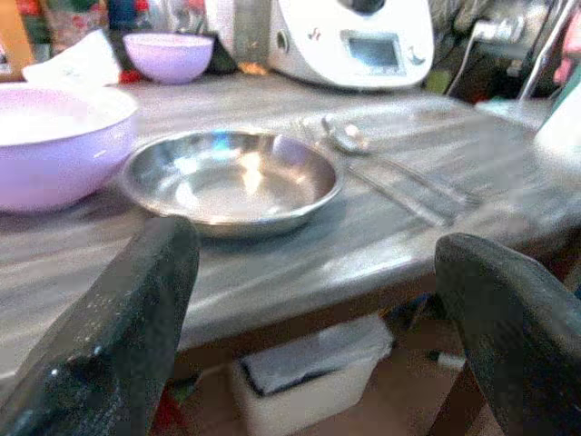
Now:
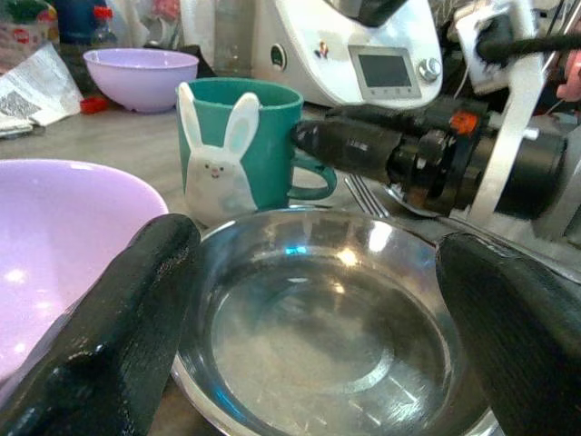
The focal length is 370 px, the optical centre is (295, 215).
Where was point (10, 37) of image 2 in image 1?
[70, 23]
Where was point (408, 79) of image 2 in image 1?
[396, 60]
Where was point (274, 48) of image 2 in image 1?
[279, 33]
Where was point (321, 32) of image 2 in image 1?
[316, 19]
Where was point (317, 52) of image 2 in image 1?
[310, 35]
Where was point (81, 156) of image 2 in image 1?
hidden
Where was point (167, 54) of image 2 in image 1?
[191, 38]
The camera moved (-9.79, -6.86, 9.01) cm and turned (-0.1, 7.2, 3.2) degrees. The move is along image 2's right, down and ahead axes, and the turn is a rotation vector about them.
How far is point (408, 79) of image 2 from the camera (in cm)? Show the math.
Same point in image 1: (396, 60)
Lens distortion: small
Corrected for the turn = (396, 60) rotated by (0.1, -7.2, -3.2) degrees = (339, 59)
Shift in x = 339 - 408 = -69 px
Pixels from centre = 339 - 295 = 44 px
Depth = (focal length * move right - pixels from centre * move ahead) / shift = (370 * (-9.79) - 44 * 9.01) / (-69) = (-3622.3 - 396.44) / (-69) = -4018.74 / (-69) = 58.2 cm
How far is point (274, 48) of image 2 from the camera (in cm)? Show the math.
Same point in image 1: (279, 33)
Lens distortion: small
Corrected for the turn = (279, 33) rotated by (0.1, -7.2, -3.2) degrees = (222, 32)
Shift in x = 222 - 274 = -52 px
Pixels from centre = 222 - 295 = -73 px
Depth = (focal length * move right - pixels from centre * move ahead) / shift = (370 * (-9.79) - (-73) * 9.01) / (-52) = (-3622.3 - (-657.73)) / (-52) = -2964.57 / (-52) = 57.0 cm
